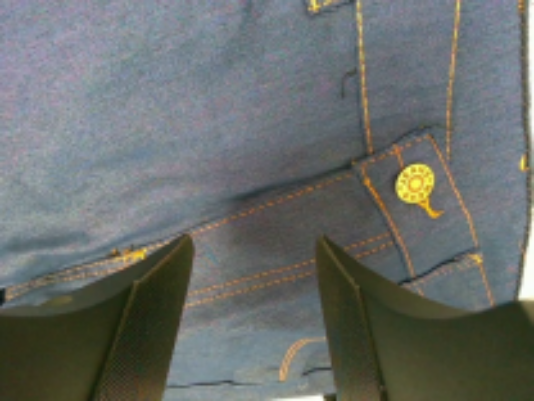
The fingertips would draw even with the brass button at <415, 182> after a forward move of 1.2 inches.
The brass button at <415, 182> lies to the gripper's right.
